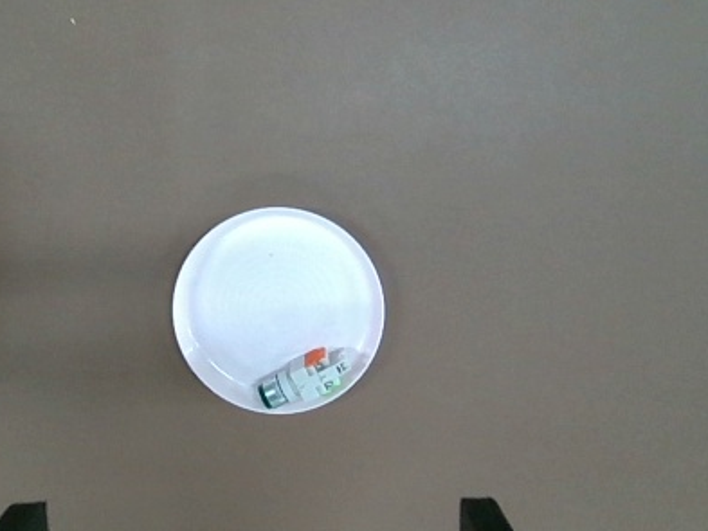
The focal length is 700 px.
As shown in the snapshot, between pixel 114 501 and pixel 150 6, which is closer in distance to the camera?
pixel 150 6

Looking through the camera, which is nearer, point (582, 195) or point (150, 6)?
point (150, 6)

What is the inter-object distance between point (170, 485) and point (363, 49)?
435 millimetres

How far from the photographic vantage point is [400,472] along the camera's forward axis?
658 millimetres

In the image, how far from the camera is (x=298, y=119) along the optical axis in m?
0.598

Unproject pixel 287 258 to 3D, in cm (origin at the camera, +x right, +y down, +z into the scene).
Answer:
(-5.9, -0.6, 61.1)

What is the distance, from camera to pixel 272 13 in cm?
58.2

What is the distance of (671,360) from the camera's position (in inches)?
25.72

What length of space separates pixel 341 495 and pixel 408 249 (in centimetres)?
24.2

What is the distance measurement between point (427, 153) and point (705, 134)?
0.239 m

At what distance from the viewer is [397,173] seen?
61.1 centimetres

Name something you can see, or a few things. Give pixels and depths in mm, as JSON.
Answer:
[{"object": "round white plate", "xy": [262, 285], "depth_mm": 614}]

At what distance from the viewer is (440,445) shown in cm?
65.5

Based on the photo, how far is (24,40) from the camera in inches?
22.56

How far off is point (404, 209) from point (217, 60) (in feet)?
0.677

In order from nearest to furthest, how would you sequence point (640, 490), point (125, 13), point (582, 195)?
point (125, 13) → point (582, 195) → point (640, 490)

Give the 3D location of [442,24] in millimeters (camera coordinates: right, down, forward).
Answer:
(74, -204, 592)

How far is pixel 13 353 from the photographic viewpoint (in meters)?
0.619
